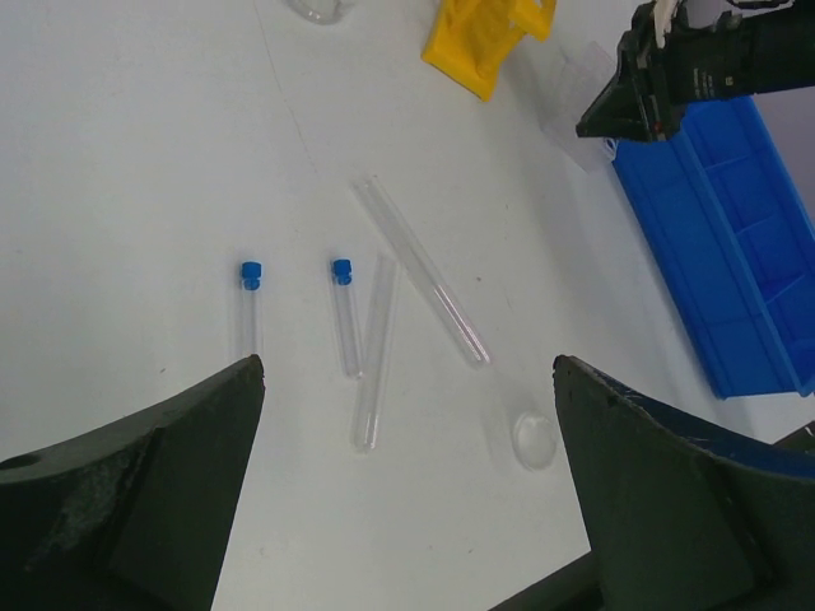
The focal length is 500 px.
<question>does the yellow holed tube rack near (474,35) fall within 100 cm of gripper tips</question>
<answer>yes</answer>
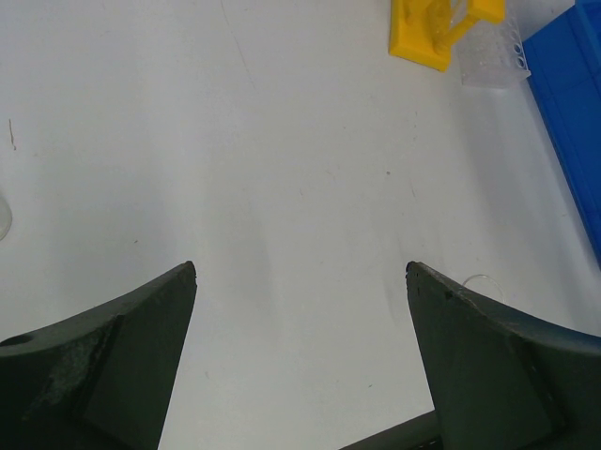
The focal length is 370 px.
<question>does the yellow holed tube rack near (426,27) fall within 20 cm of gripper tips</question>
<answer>no</answer>
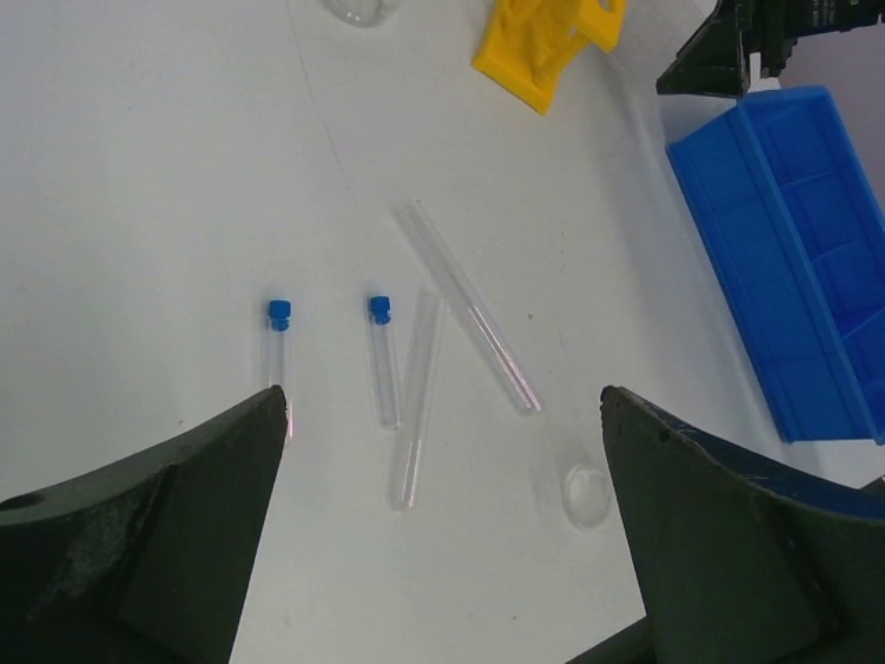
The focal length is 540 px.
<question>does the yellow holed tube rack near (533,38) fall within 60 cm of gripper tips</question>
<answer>yes</answer>
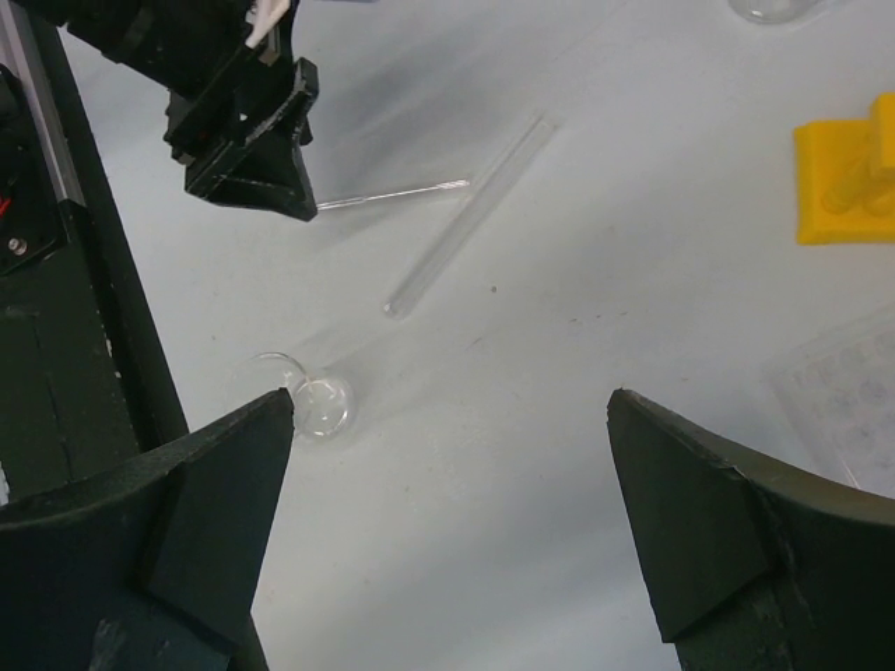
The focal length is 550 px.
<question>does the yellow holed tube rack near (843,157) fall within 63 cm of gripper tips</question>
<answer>yes</answer>
